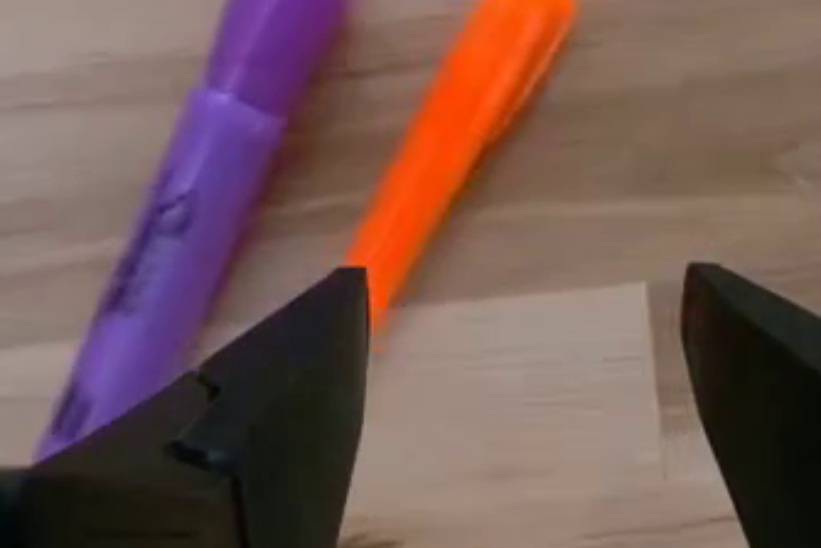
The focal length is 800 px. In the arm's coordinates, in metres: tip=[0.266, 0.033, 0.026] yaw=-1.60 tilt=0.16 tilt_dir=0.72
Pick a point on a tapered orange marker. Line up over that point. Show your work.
Tapered orange marker: at (458, 121)
Going straight down, the gripper lands at: (541, 207)
Offset right in the image ~ -0.015 m
Offset up in the image ~ 0.018 m
Image right, in the arm's axes = (cos(yaw), sin(yaw)) = (cos(-1.60), sin(-1.60)) = (-0.029, -1.000)
Image up, in the arm's axes = (-sin(yaw), cos(yaw)) = (1.000, -0.029)
Move = offset right * image right + offset up * image up = -0.015 * (-0.029, -1.000) + 0.018 * (1.000, -0.029) = (0.018, 0.014) m
Goal = tip + move = (0.266, 0.033) + (0.018, 0.014) = (0.284, 0.047) m
Length of the move = sqrt(0.018**2 + 0.014**2) = 0.023 m
Lined up to begin with (within 0.02 m)? 0.023 >= 0.02, so no
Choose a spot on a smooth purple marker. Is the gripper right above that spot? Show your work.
Smooth purple marker: at (188, 197)
Going straight down, the gripper lands at: (541, 207)
Offset right in the image ~ -0.062 m
Offset up in the image ~ 0.004 m
Image right, in the arm's axes = (cos(yaw), sin(yaw)) = (cos(-1.60), sin(-1.60)) = (-0.029, -1.000)
Image up, in the arm's axes = (-sin(yaw), cos(yaw)) = (1.000, -0.029)
Move = offset right * image right + offset up * image up = -0.062 * (-0.029, -1.000) + 0.004 * (1.000, -0.029) = (0.006, 0.062) m
Goal = tip + move = (0.266, 0.033) + (0.006, 0.062) = (0.272, 0.095) m
Length of the move = sqrt(0.006**2 + 0.062**2) = 0.062 m
Lined up (within 0.02 m)? 0.062 >= 0.02, so no
